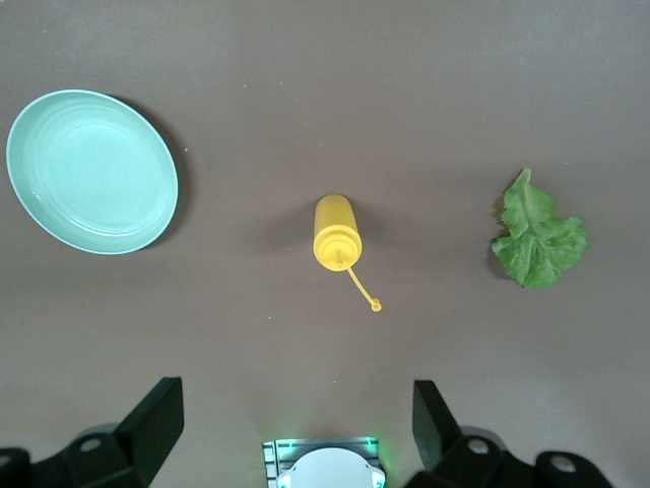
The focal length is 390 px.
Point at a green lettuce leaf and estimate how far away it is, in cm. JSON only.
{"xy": [542, 246], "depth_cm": 52.3}
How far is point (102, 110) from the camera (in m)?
0.454
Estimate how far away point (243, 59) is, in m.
0.446
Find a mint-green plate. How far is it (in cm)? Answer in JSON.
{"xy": [91, 167], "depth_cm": 48.2}
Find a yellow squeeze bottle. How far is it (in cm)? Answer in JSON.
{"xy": [337, 239], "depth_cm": 37.3}
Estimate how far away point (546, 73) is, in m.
0.456
